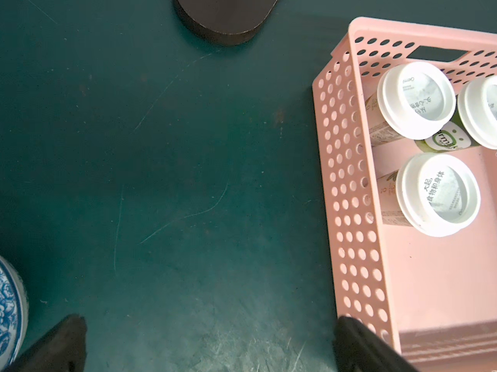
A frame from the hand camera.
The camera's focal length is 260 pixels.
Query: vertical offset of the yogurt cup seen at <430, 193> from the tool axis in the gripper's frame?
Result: It's 2.6cm down in the gripper's frame.
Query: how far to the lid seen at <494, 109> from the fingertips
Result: The lid seen at <494, 109> is 35.2cm away.
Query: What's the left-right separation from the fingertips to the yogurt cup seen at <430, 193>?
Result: From here, 20.1cm to the right.
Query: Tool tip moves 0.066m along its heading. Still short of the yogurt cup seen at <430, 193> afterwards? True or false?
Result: true
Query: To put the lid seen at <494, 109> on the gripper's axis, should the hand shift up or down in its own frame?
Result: It's up in the gripper's frame.
